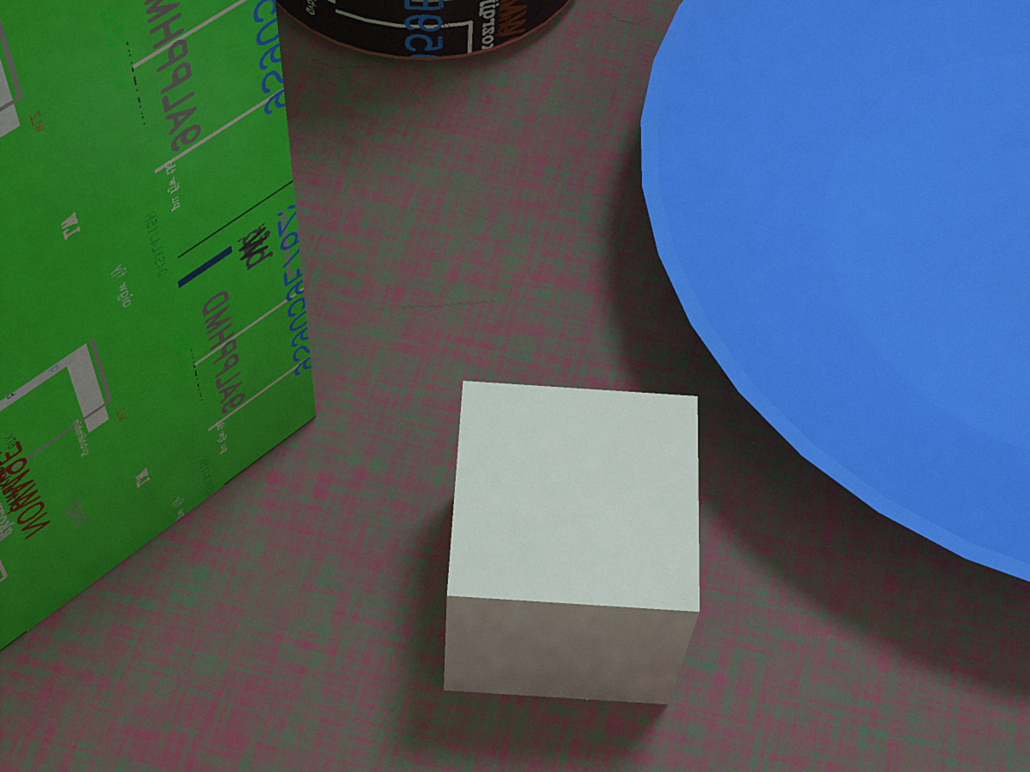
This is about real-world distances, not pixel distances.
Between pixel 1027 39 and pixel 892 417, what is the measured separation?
0.103m

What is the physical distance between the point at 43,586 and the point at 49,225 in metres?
0.082

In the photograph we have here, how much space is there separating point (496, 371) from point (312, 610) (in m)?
0.057

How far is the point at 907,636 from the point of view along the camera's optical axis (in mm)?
289

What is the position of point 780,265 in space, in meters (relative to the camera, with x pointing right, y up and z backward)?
(0.049, 0.022, -0.317)

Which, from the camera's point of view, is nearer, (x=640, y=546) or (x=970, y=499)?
(x=640, y=546)

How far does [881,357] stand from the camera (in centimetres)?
31.3

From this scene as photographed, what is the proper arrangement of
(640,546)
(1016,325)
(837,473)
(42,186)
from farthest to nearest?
(1016,325), (837,473), (640,546), (42,186)

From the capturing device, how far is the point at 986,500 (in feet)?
0.940

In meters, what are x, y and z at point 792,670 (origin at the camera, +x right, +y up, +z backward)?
(0.046, -0.047, -0.285)

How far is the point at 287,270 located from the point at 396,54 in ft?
0.313

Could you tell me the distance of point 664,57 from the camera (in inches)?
12.66

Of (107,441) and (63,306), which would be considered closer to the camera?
(63,306)

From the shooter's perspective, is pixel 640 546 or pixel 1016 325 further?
pixel 1016 325

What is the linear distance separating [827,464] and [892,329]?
0.050 meters

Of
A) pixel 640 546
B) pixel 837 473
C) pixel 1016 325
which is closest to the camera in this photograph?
pixel 640 546

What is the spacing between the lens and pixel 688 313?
29.1 centimetres

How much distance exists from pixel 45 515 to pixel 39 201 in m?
0.067

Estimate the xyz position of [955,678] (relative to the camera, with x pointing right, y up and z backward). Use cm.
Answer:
(7.3, -4.9, -28.5)

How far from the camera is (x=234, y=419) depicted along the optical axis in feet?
0.930

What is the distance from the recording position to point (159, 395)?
0.856ft

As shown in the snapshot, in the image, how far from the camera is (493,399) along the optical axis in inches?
10.49

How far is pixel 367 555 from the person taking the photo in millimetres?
292
